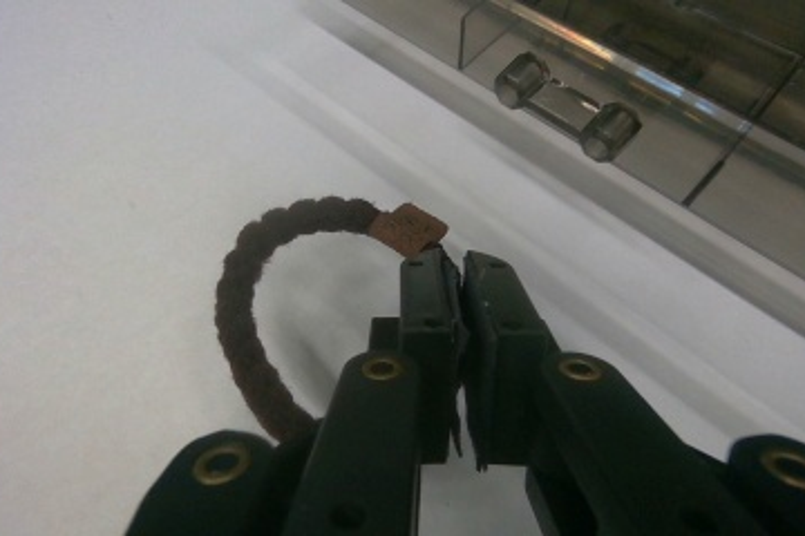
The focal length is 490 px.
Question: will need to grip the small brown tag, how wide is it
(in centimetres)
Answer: 1.2

